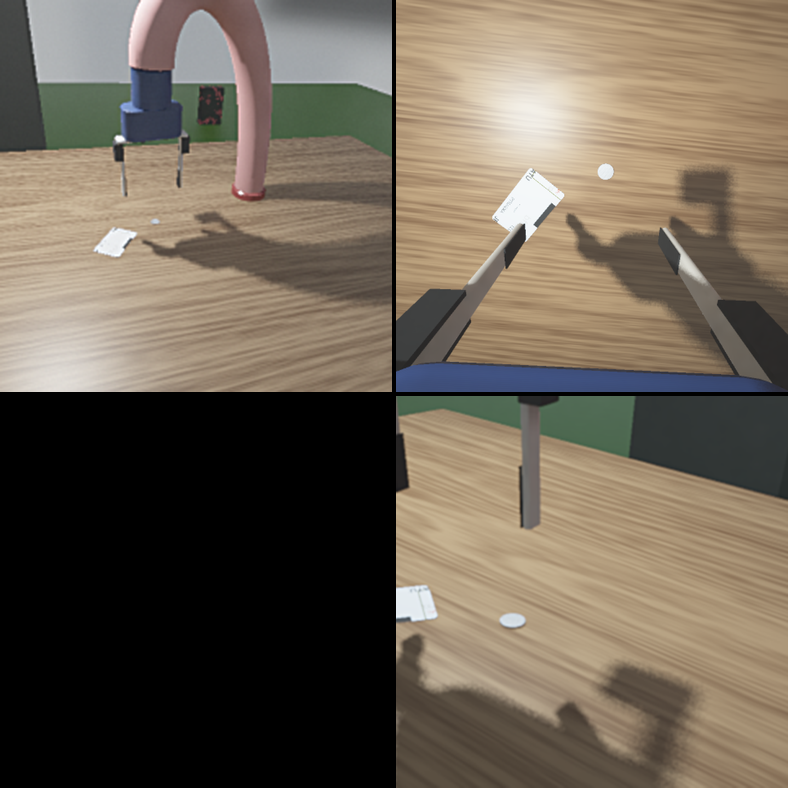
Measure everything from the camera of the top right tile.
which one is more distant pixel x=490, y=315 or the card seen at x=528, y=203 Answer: Pixel x=490, y=315
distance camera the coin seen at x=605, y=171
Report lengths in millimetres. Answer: 259 mm
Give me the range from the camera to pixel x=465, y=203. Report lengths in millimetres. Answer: 268 mm
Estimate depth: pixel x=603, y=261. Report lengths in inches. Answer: 11.5 in
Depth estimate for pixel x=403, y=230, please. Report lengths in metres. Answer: 0.276 m
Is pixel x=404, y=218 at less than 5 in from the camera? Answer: No
